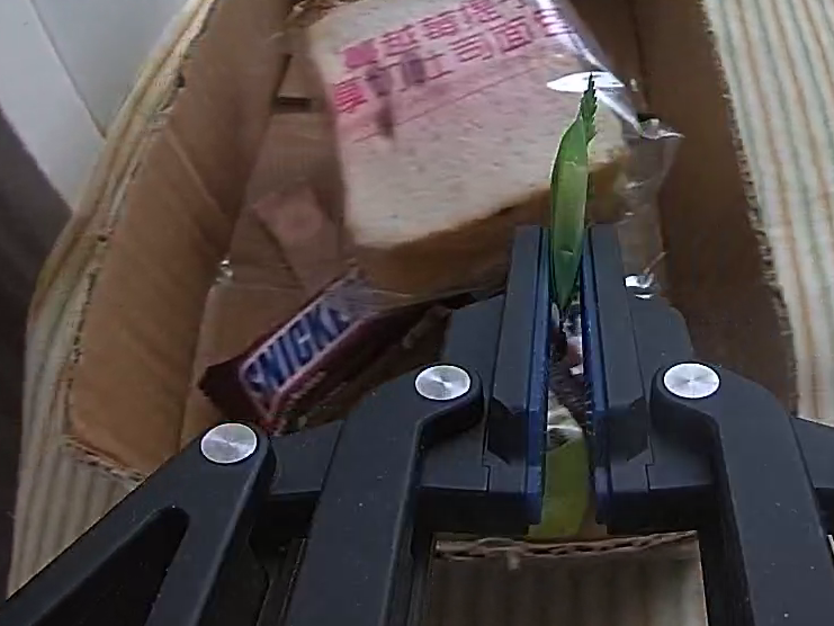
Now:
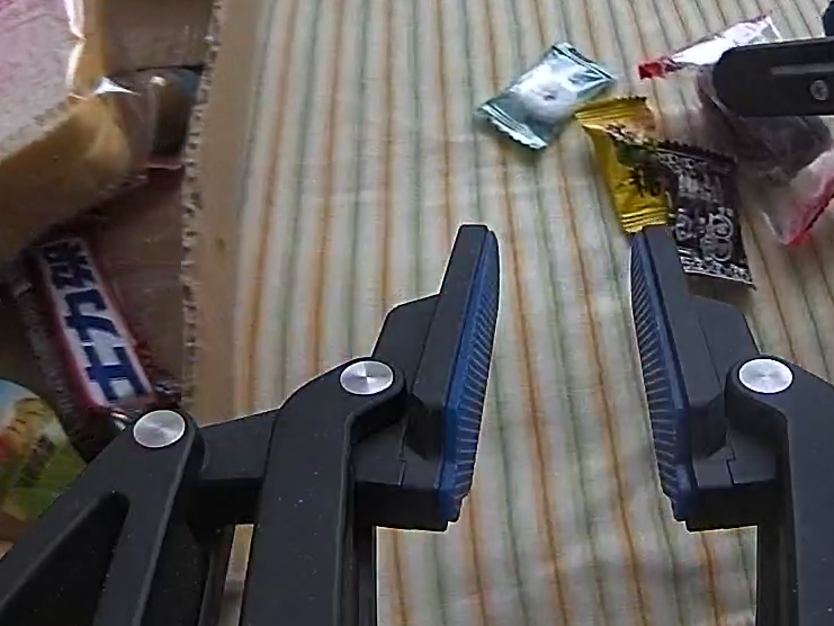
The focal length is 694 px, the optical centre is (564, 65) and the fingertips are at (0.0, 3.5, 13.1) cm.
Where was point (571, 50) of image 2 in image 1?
out of view
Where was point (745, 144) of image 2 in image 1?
out of view
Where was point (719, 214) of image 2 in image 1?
out of view
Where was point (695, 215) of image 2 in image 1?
out of view
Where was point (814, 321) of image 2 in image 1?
out of view
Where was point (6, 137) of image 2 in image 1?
[548, 165]
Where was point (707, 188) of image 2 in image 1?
out of view
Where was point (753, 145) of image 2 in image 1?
out of view
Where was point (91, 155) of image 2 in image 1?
[615, 188]
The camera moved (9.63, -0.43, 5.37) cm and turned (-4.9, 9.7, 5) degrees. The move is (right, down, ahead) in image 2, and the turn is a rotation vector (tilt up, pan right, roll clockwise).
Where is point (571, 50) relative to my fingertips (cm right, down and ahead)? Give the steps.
Match in image 1: out of view, so can't triangulate
Depth by eye ≈ 24.5 cm
Right of the camera = (x - centre x) · depth / focal length = (571 - 564) · 24.5 / 694 = 0.2 cm
Down from the camera = (y - centre y) · depth / focal length = (50 - 65) · 24.5 / 694 = -0.5 cm
Offset = (right, down, depth) - fingertips = (0.2, -0.5, 24.5) - (0.0, 3.5, 13.1) = (0.2, -4.0, 11.4) cm
Would the fingertips close on that exact spot? no
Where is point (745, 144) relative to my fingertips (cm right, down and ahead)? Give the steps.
Match in image 1: out of view, so can't triangulate
Depth by eye ≈ 21.1 cm
Right of the camera ≈ 5.7 cm
Down from the camera ≈ 2.5 cm
Offset = (right, down, depth) - fingertips = (5.7, 2.5, 21.1) - (0.0, 3.5, 13.1) = (5.7, -1.0, 8.0) cm
Would the fingertips close on that exact spot? no
